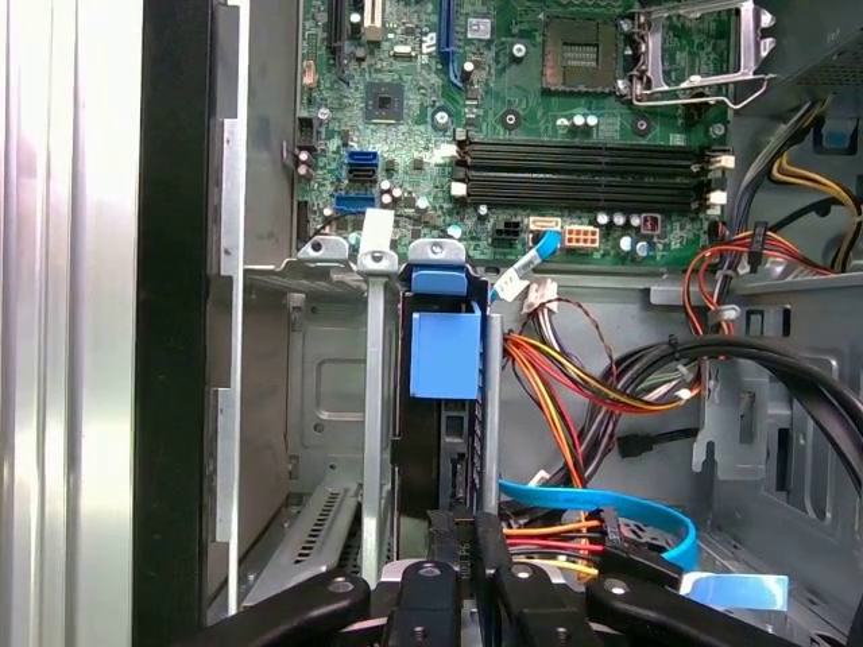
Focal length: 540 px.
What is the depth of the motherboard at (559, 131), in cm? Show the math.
Real size ≈ 24.4 cm
Edges: (296, 126), (724, 135)
Apparent size = √((724 - 296)² + (135 - 126)²) = 428 px
Depth = focal length × real size / apparent size = 540 × 24.4 / 428 = 30.8 cm
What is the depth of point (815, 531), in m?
0.235
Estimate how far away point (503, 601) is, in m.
0.102
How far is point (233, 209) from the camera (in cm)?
15.3
